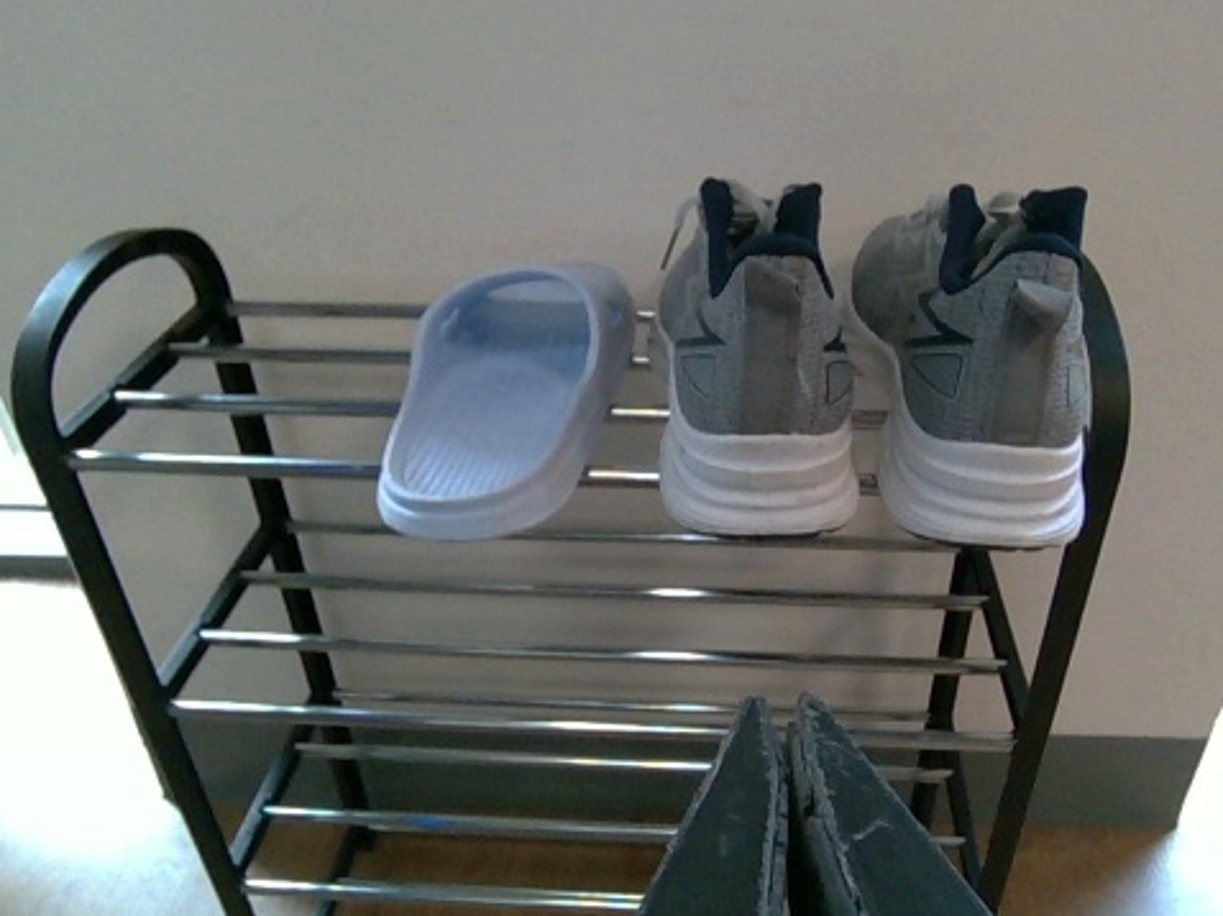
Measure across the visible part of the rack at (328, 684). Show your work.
Physical size ≈ 49.5 cm
Edges: (104, 629), (1065, 673)
Size in pixels = √((1065 − 104)² + (673 − 629)²) = 962 px
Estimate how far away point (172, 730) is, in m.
0.578
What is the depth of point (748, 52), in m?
0.535
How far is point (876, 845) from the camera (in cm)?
7.6
